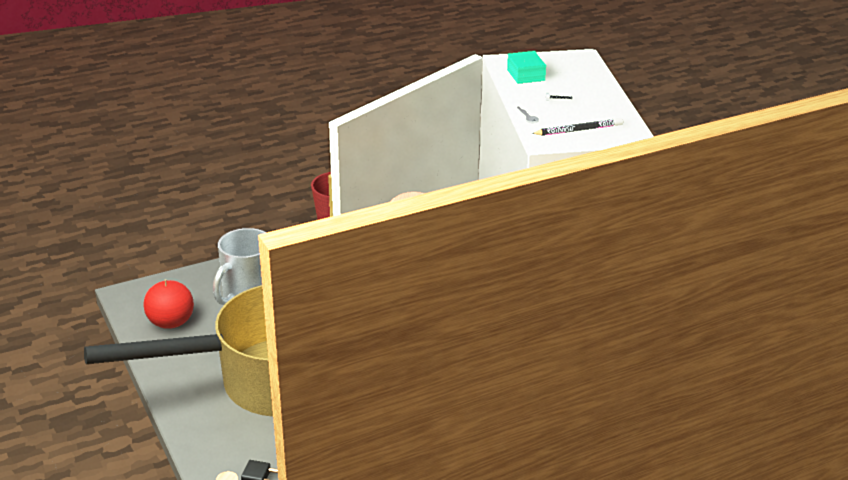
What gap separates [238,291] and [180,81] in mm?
2461

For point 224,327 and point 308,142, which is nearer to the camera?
point 224,327

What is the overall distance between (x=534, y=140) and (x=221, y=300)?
0.51 metres

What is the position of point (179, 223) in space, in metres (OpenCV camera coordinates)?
(-0.672, -0.045, 3.286)

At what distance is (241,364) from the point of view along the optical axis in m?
1.51

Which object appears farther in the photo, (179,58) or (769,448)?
(179,58)

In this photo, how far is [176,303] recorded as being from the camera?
1666 mm

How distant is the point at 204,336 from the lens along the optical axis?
152.8 cm

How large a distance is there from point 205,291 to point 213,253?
1.40 m

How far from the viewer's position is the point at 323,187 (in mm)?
1873

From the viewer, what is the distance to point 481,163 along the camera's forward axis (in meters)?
1.84

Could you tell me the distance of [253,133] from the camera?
372.9cm

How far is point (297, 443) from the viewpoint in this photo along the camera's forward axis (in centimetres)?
89.1

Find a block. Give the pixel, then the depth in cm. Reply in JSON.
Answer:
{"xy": [526, 67], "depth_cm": 165.3}

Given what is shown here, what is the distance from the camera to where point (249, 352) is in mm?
1651

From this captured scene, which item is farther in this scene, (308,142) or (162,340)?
(308,142)

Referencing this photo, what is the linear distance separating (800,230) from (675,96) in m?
3.01

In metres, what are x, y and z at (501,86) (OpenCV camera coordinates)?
(0.107, -0.213, 1.658)
